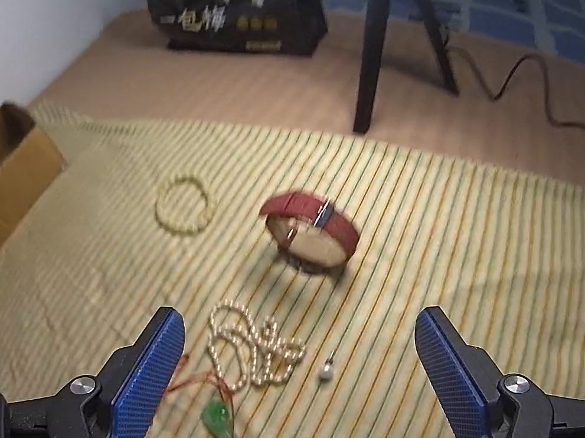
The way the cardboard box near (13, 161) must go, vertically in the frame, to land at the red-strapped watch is down.
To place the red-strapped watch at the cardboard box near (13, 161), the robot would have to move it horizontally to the left in the image.
